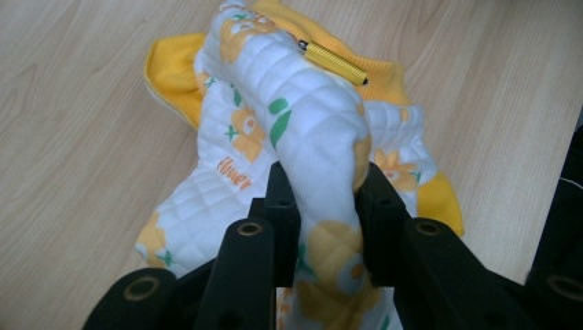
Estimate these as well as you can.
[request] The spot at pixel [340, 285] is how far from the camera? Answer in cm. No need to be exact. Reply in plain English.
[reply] By my estimate, the spot at pixel [340, 285] is 8 cm from the camera.
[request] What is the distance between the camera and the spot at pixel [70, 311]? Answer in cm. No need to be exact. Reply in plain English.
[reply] The distance between the lens and the spot at pixel [70, 311] is 21 cm.
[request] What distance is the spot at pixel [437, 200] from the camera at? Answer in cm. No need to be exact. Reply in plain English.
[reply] The camera is separated from the spot at pixel [437, 200] by 14 cm.
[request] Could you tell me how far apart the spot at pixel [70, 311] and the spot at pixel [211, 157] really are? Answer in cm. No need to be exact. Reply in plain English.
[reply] The Euclidean distance from the spot at pixel [70, 311] to the spot at pixel [211, 157] measures 17 cm.
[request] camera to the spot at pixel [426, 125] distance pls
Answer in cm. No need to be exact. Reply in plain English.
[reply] Measured from the camera, the spot at pixel [426, 125] is 22 cm away.
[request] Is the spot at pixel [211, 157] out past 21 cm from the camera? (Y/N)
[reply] N
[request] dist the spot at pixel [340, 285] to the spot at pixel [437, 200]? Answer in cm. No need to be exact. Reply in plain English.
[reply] The Euclidean distance from the spot at pixel [340, 285] to the spot at pixel [437, 200] measures 8 cm.
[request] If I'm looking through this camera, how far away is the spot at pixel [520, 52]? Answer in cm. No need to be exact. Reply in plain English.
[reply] The z-distance from the camera to the spot at pixel [520, 52] is 23 cm.
